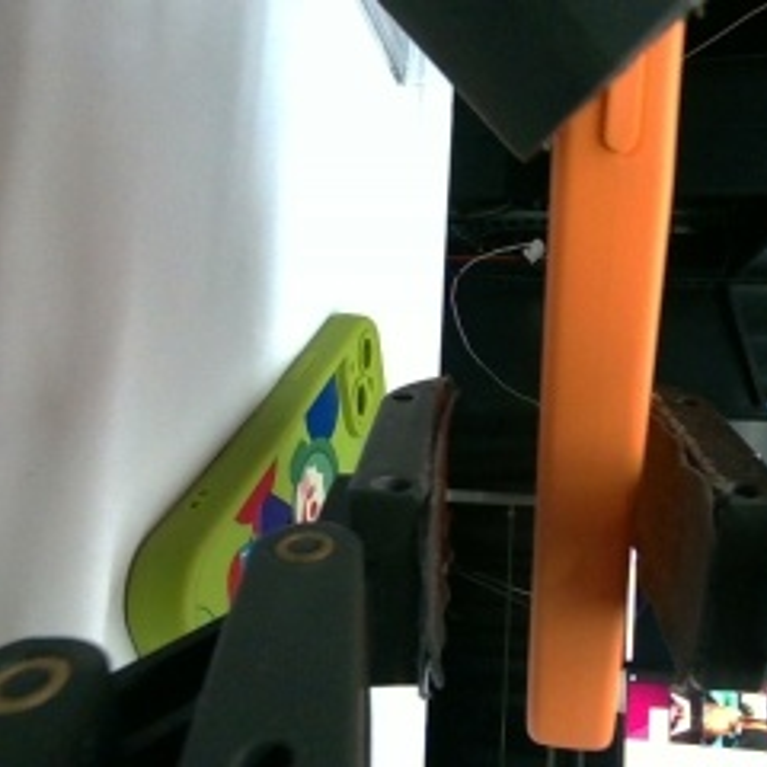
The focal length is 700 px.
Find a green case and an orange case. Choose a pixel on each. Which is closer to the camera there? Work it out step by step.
Green case: pixel (260, 487), depth ≈ 18.2 cm
Orange case: pixel (618, 139), depth ≈ 8.2 cm
Compare the depths: 8.2 < 18.2
Closer to the camera: orange case
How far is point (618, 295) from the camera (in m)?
0.088
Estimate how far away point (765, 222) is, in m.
1.328
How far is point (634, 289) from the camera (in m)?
0.088
